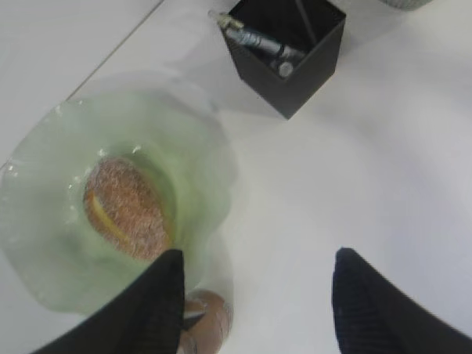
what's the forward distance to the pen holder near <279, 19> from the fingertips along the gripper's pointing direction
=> 28.6 centimetres
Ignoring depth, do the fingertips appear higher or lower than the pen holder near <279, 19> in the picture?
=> lower
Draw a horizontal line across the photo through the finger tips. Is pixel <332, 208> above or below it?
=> above
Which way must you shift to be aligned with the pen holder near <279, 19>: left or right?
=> right
